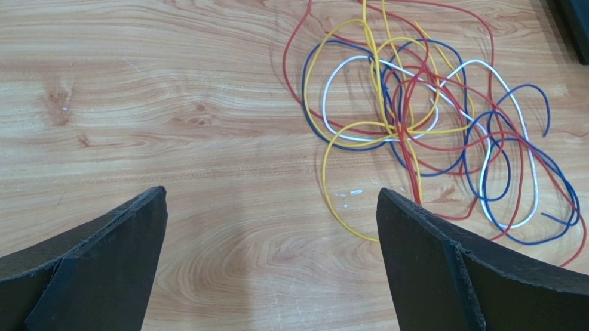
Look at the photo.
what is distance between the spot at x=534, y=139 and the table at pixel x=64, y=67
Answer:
14.9 inches
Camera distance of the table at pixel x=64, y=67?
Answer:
9.9 inches
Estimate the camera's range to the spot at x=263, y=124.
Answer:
11.0 inches
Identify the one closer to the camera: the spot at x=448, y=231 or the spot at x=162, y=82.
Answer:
the spot at x=448, y=231
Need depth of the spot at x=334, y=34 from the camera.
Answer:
12.4 inches
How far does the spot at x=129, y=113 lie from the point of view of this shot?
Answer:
10.0 inches
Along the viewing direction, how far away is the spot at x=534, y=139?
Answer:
13.6 inches
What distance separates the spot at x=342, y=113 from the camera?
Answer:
11.8 inches
